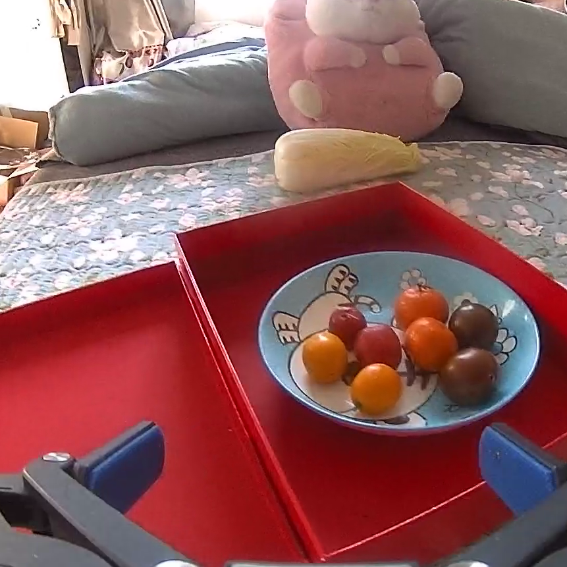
> How wide should I open the fingers to get around the small orange fruit seen at <375, 388>? No need to be exact. Use a full sentence.
The width of the small orange fruit seen at <375, 388> is 3 cm.
> Work out how far the blue cartoon plate is from the camera's viewpoint. No need to be exact. Use a full sentence.
The blue cartoon plate is at a depth of 42 cm.
> In the actual world, the dark brown fruit seen at <471, 373> is how far from the red fruit seen at <375, 343>? No need to be exact. Use a full sentence.
Measured point to point, the dark brown fruit seen at <471, 373> and the red fruit seen at <375, 343> are 7 cm apart.
